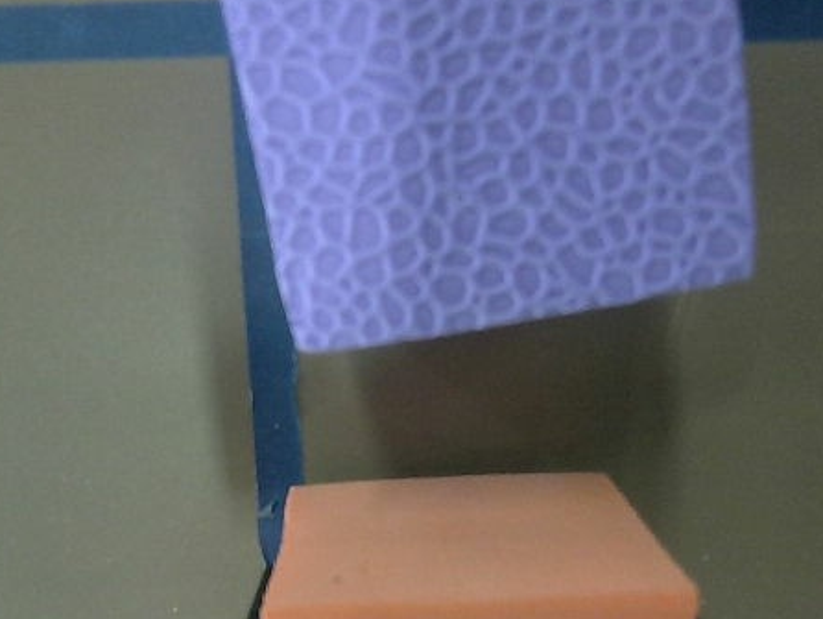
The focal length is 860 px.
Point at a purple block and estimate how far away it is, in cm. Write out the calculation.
Pixel: (500, 141)
Edges: (257, 156), (747, 103)
Apparent size = √((747 - 257)² + (156 - 103)²) = 493 px
Actual size ≈ 5.7 cm
Distance = focal length × actual size / apparent size = 860 × 5.7 / 493 = 9.9 cm
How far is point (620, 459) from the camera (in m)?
0.178
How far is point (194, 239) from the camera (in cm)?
16.7
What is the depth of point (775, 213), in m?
0.165
